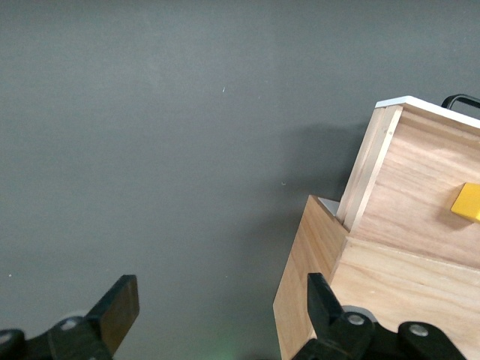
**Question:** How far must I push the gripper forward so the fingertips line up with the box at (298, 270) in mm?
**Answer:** Approx. 336 mm

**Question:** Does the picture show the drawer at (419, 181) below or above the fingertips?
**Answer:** Above

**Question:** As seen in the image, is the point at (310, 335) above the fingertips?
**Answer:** No

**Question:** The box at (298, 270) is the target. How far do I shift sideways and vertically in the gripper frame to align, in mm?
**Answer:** 108 mm right; 121 mm down

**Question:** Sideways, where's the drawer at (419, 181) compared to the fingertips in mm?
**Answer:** 278 mm right

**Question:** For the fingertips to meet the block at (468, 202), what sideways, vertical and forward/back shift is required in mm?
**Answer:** 344 mm right; 10 mm up; 264 mm forward

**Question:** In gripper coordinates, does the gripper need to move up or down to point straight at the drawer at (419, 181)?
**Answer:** Up

